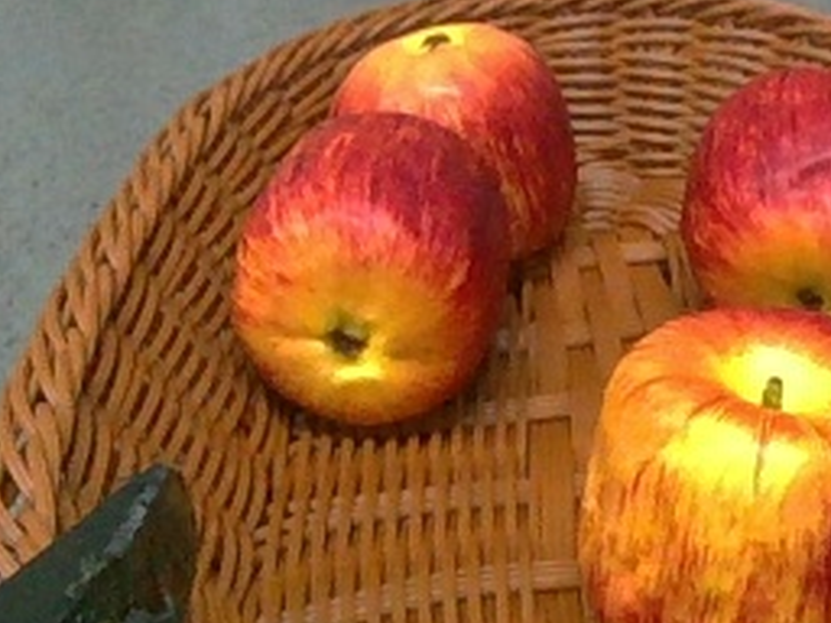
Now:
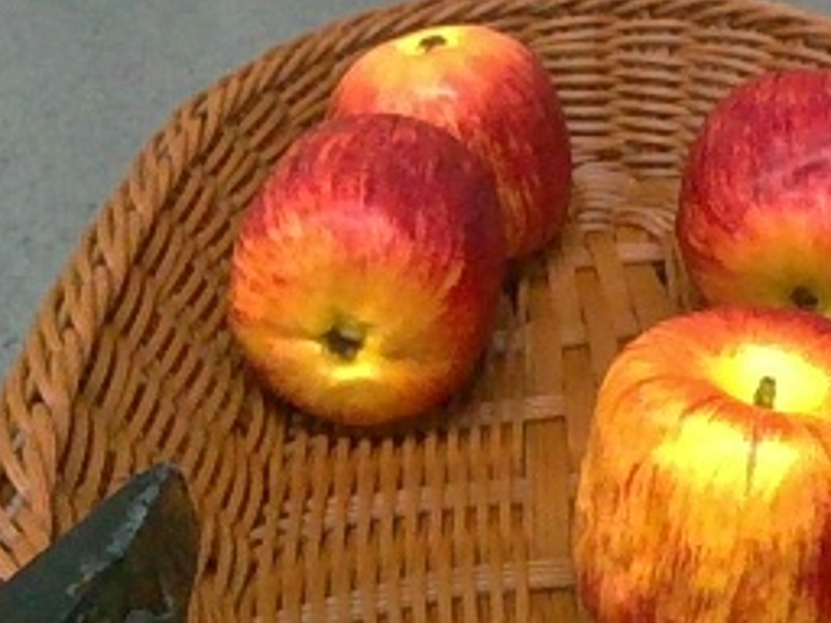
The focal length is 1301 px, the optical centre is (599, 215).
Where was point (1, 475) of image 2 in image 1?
[4, 474]
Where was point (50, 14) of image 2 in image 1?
[52, 12]
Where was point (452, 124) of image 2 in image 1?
[457, 123]
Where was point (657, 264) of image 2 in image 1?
[661, 263]
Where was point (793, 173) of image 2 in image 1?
[799, 172]
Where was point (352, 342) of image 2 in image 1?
[356, 341]
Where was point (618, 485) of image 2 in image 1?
[624, 485]
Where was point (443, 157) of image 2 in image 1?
[447, 156]
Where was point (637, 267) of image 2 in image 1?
[642, 267]
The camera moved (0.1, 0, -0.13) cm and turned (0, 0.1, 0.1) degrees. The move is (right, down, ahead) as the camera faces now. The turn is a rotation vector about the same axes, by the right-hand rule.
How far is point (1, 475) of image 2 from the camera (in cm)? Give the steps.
In image 1: (4, 474)
Lens distortion: small
With the camera's turn undone = (4, 474) rotated by (0, -0.1, -0.1) degrees = (2, 475)
Parallax in x = 2 − 1 = 1 px, too small to triangulate
Estimated depth ≈ 23.6 cm
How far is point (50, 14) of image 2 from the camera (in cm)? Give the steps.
In image 1: (52, 12)
Lens distortion: small
With the camera's turn undone = (52, 12) rotated by (0, -0.1, -0.1) degrees = (49, 13)
Parallax in x = 49 − 50 = -1 px, too small to triangulate
Estimated depth ≈ 59.9 cm
